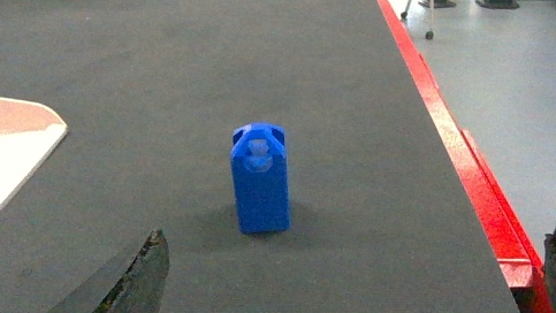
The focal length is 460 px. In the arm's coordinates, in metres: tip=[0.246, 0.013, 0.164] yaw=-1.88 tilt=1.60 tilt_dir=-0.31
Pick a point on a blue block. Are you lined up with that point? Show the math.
Blue block: pixel (260, 180)
Where the gripper would land if lowered straight down: below the image
Offset right in the image: about -0.056 m
Offset up in the image: about 0.245 m
Image right, in the arm's axes = (cos(yaw), sin(yaw)) = (cos(-1.88), sin(-1.88)) = (-0.304, -0.953)
Image up, in the arm's axes = (-sin(yaw), cos(yaw)) = (0.953, -0.304)
Move = offset right * image right + offset up * image up = -0.056 * (-0.304, -0.953) + 0.245 * (0.953, -0.304) = (0.251, -0.021) m
Goal = tip + move = (0.246, 0.013) + (0.251, -0.021) = (0.497, -0.008) m
Length of the move = sqrt(0.251^2 + (-0.021)^2) = 0.252 m
Lined up (within 0.02 m)? 0.252 >= 0.02, so no
